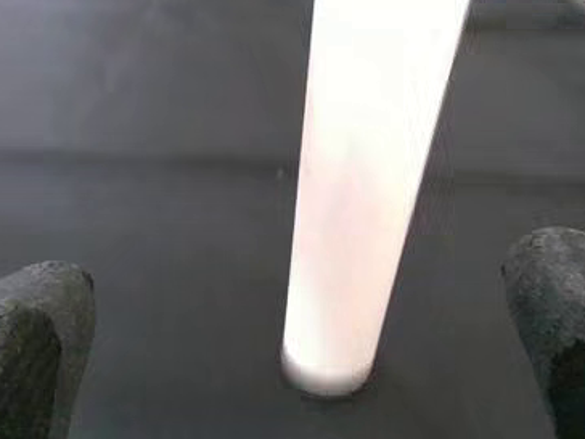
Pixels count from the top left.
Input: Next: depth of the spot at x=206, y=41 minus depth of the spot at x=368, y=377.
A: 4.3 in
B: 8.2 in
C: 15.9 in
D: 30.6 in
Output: B
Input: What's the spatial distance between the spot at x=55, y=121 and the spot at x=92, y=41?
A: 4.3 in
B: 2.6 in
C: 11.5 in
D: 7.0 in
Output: A
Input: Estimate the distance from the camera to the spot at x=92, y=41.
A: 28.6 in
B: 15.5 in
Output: B
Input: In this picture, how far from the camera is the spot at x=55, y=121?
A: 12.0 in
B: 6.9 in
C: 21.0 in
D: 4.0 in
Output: A
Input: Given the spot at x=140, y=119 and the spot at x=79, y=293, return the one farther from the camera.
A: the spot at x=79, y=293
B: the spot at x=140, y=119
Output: B
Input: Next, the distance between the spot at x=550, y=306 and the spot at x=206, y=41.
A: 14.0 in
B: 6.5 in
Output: A
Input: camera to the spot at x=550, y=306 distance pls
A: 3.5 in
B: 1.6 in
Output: A
